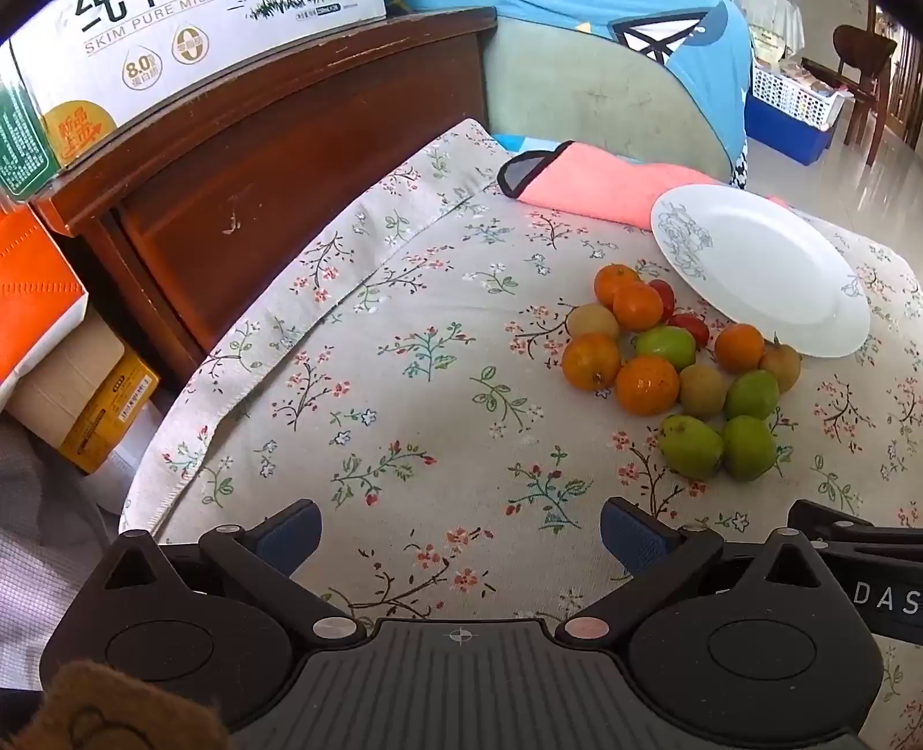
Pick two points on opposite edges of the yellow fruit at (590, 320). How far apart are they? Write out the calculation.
Physical span ≈ 2.9 cm
Opposite edges: (567, 319), (617, 322)
Apparent span = √((617 - 567)² + (322 - 319)²) = 50 px
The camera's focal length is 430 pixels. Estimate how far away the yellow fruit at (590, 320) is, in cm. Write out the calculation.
Depth = focal length × physical span / apparent span = 430 × 2.9 / 50 = 24.9 cm
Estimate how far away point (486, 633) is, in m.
0.060
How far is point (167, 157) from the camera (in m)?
0.171
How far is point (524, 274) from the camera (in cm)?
29.2
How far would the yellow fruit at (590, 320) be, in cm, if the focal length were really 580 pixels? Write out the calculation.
Depth = focal length × physical span / apparent span = 580 × 2.9 / 50 = 33.6 cm
